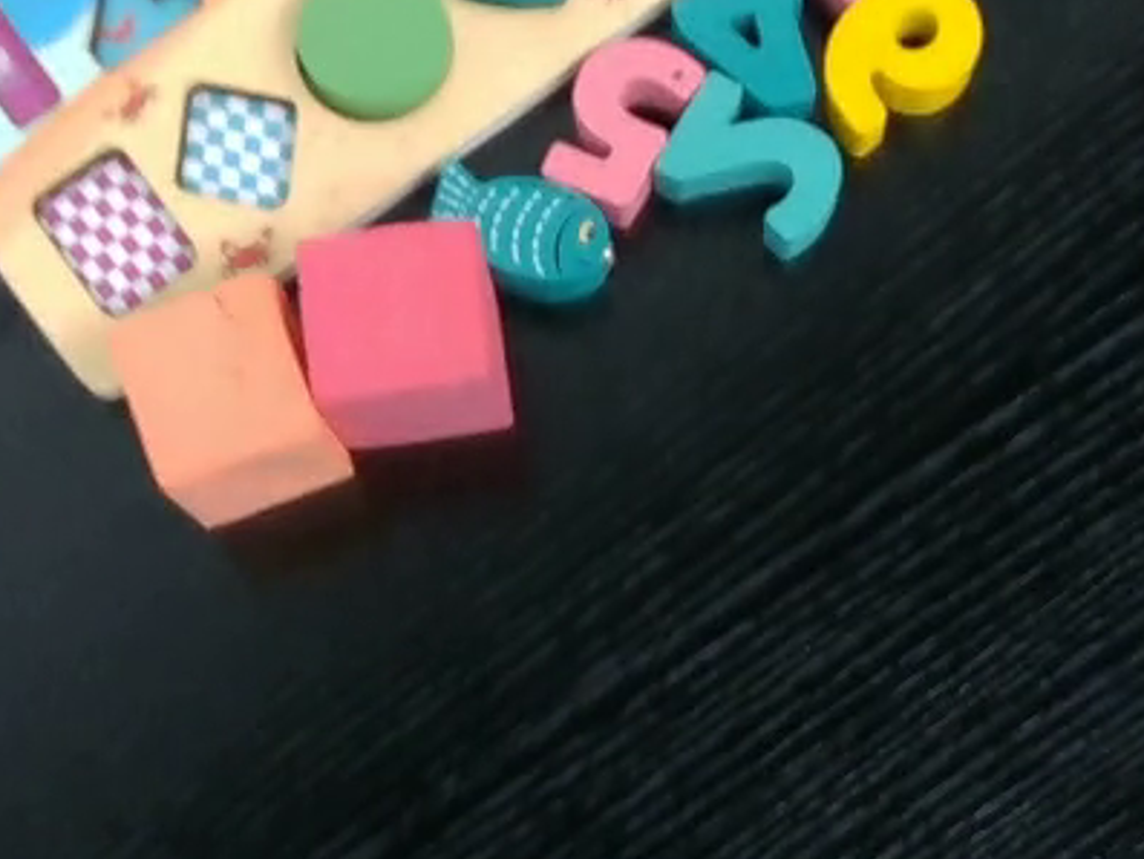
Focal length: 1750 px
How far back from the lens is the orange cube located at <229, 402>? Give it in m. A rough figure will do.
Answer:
Looks like 0.36 m.
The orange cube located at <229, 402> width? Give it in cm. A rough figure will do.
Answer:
3 cm wide.
